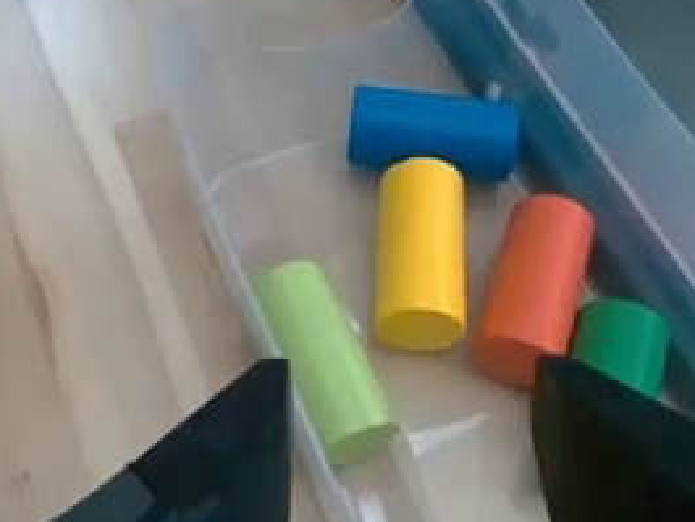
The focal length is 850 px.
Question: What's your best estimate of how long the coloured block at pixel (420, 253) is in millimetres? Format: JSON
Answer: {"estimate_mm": 69}

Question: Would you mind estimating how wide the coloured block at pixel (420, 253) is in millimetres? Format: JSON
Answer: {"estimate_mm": 31}

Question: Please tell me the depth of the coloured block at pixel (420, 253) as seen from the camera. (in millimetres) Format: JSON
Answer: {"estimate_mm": 283}

